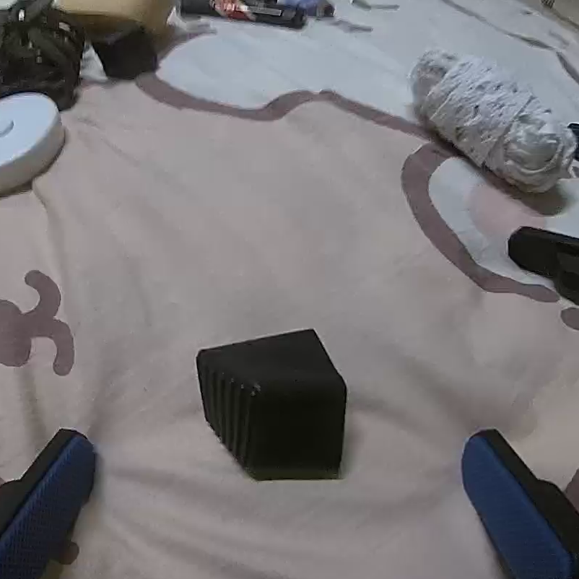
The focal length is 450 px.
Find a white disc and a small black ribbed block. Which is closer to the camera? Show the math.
White disc: pixel (16, 138), depth ≈ 14.8 cm
Small black ribbed block: pixel (272, 395), depth ≈ 8.7 cm
Compare the depths: 8.7 < 14.8
Closer: small black ribbed block
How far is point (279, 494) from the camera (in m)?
0.096
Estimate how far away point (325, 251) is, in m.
0.134
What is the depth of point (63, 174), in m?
0.151
